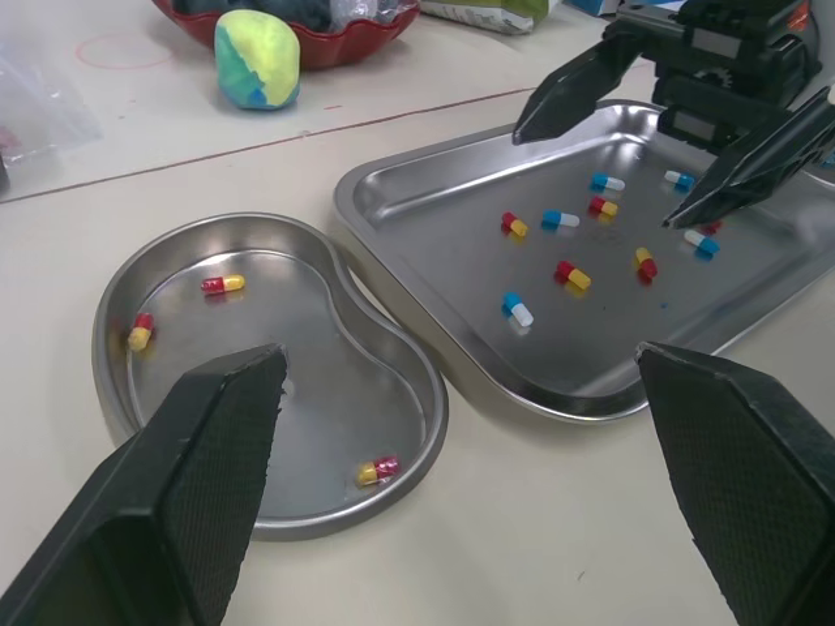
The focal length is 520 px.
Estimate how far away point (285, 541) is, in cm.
17.3
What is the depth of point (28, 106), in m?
0.330
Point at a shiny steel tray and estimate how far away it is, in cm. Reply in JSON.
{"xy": [427, 244], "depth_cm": 30.0}
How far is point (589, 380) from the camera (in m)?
0.236
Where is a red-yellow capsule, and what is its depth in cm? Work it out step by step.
Location: (222, 283)
Edge pixels: (201, 287), (244, 281)
Apparent size = sqrt((244 - 201)^2 + (287 - 281)^2) = 43 px
Actual size ≈ 2.1 cm
Depth = focal length * actual size / apparent size = 520 * 2.1 / 43 = 25.4 cm
